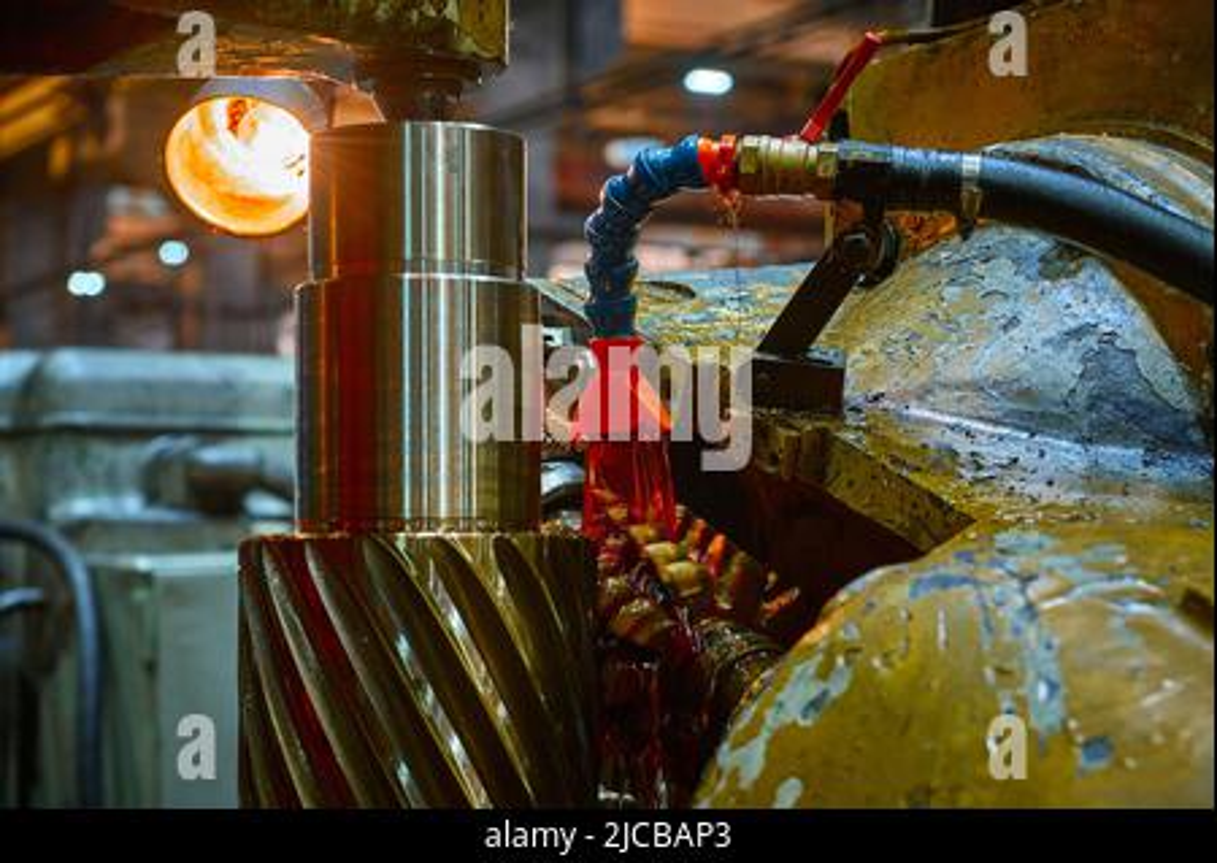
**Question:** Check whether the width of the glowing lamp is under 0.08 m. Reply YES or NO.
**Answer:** NO.

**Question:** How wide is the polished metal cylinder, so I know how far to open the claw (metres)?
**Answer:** 0.14 m.

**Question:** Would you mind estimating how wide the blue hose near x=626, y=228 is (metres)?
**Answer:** 0.03 m.

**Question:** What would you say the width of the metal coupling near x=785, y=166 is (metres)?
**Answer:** 0.03 m.

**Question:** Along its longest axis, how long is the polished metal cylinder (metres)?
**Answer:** 0.24 m.

